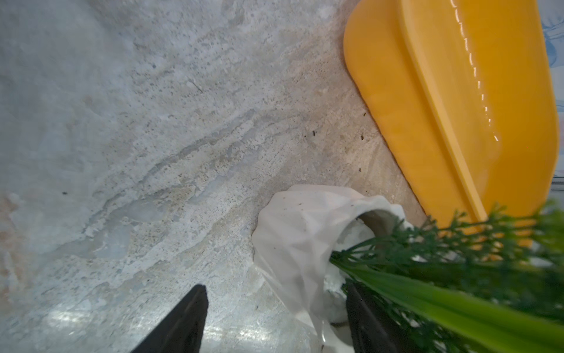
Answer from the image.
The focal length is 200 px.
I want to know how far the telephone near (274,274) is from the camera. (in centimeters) can't see any telephone
Point to the marble table. (122,137)
Looking at this photo, what's the depth of the white ribbed pot near (302,232) (centimeters)? 10.6 cm
